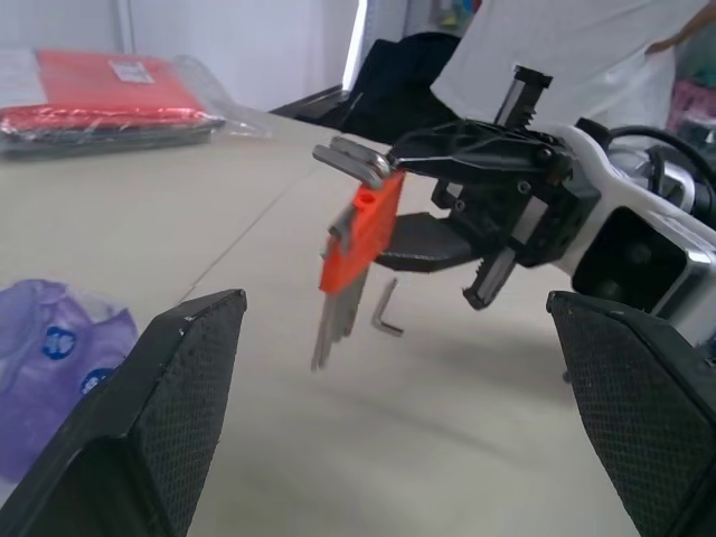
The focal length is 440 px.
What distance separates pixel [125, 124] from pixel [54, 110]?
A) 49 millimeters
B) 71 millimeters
B)
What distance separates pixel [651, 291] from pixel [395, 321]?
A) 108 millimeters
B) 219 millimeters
B)
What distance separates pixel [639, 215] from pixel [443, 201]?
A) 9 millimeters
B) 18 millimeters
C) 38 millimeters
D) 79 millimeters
D)
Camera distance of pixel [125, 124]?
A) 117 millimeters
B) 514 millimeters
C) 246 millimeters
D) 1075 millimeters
B)
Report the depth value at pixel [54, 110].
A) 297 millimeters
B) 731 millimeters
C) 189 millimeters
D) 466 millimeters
D)
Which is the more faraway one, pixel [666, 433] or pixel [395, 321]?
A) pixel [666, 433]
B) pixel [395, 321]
B)
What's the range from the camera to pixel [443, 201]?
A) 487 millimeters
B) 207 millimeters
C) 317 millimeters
B)
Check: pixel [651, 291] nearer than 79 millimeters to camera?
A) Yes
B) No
B)
